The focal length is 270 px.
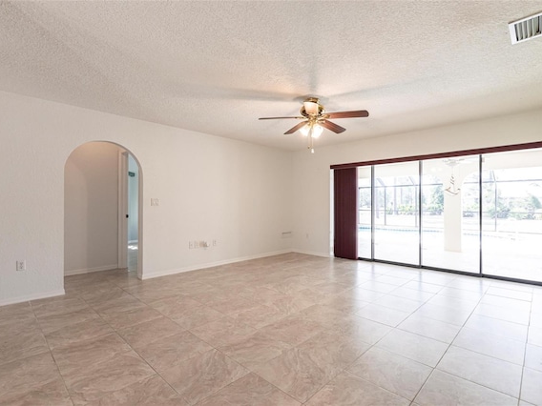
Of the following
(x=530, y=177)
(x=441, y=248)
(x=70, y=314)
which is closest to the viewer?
(x=70, y=314)

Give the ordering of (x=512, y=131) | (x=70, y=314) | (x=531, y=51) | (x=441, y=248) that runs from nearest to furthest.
(x=531, y=51), (x=70, y=314), (x=512, y=131), (x=441, y=248)

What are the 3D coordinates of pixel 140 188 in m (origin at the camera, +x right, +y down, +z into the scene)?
(-2.28, -0.26, 4.91)

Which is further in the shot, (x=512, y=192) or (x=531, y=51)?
(x=512, y=192)

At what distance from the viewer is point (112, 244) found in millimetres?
5743

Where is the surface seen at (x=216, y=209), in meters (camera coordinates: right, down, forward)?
(-1.17, 0.13, 5.92)

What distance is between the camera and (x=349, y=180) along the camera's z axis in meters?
6.41

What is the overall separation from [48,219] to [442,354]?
504cm

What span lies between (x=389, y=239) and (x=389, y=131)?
4.20 m

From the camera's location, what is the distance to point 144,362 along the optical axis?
7.51 feet

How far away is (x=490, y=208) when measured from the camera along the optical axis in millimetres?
5828

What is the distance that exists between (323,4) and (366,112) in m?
1.58

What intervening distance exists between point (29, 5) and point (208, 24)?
4.18ft

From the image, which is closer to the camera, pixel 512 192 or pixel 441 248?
pixel 512 192

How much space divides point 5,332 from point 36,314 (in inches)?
17.2

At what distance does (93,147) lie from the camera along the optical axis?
18.0 feet

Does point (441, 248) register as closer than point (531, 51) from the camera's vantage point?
No

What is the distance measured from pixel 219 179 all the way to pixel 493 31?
491cm

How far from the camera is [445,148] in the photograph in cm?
496

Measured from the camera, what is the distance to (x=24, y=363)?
2.32 m

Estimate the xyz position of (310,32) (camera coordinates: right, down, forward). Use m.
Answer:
(0.34, -1.44, 2.28)

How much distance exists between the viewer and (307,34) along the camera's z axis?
7.58 ft

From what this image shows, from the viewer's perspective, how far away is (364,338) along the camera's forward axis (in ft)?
8.51
